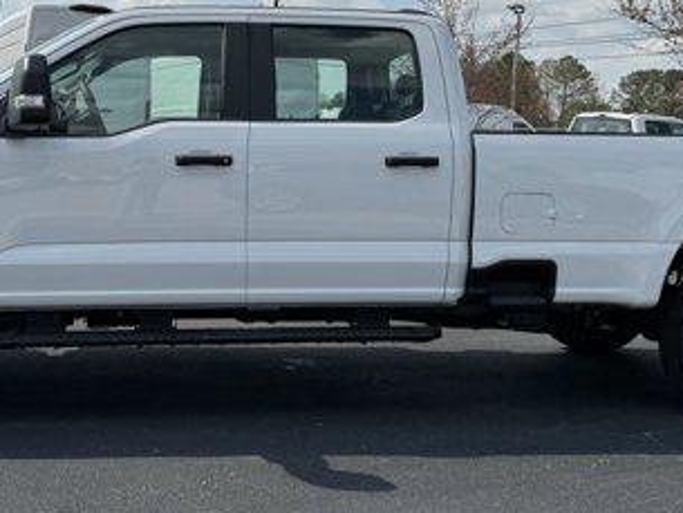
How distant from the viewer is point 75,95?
5.24 m

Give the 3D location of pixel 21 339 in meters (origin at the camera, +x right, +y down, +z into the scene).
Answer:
(-1.52, 0.39, 5.25)

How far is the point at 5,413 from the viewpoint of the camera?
5648 millimetres

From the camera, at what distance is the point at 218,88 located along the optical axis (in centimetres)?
535

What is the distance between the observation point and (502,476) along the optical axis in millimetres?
4957

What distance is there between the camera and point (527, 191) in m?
5.57

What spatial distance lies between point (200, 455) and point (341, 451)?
2.12ft

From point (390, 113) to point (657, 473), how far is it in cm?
207

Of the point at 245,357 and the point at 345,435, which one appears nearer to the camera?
the point at 345,435

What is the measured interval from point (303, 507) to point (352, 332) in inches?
51.0

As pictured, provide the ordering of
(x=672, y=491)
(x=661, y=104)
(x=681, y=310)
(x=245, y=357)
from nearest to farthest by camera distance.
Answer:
(x=672, y=491) → (x=681, y=310) → (x=245, y=357) → (x=661, y=104)

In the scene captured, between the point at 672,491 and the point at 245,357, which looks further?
the point at 245,357

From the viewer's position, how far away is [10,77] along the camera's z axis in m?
5.09

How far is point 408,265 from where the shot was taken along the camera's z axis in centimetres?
549

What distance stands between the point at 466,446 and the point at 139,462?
1.53 m

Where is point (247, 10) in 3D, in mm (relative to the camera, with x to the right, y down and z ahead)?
(-470, -1232, 5452)

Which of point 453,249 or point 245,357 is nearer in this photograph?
point 453,249

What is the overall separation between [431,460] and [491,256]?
42.5 inches

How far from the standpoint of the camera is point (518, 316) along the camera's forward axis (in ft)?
19.0

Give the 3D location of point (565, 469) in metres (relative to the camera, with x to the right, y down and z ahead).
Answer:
(0.99, 0.94, 5.10)

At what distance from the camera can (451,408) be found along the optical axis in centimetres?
604

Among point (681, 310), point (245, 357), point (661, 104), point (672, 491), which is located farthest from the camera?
point (661, 104)

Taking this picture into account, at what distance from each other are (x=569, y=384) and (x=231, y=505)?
2920 millimetres
